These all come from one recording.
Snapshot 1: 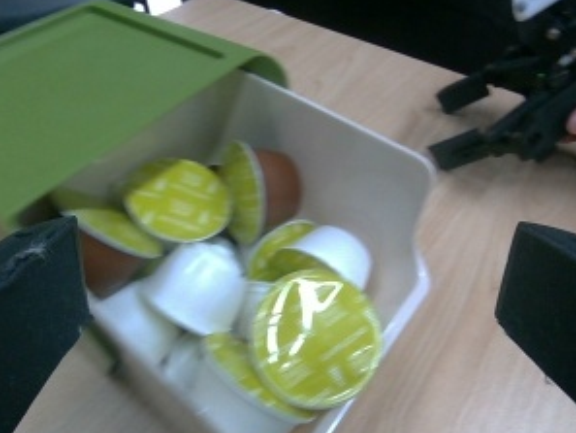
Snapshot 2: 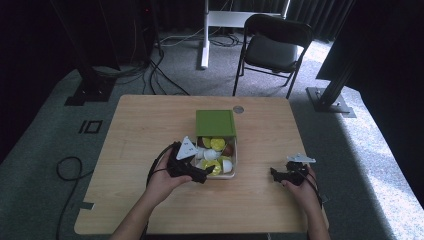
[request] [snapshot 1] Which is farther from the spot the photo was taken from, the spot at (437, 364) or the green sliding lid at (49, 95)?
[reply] The spot at (437, 364), it's more distant.
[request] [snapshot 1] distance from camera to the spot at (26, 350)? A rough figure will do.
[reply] The spot at (26, 350) sits about 65 millimetres away.
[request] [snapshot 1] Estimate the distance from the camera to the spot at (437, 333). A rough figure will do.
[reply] Looks like 256 millimetres.
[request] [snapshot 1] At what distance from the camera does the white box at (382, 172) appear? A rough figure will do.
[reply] 206 millimetres.
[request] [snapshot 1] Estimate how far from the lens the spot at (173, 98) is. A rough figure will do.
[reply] 182 millimetres.
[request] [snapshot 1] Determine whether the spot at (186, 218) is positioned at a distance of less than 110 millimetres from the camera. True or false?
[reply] false
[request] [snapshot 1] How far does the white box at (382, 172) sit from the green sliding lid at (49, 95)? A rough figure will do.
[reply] I'd say 158 millimetres.
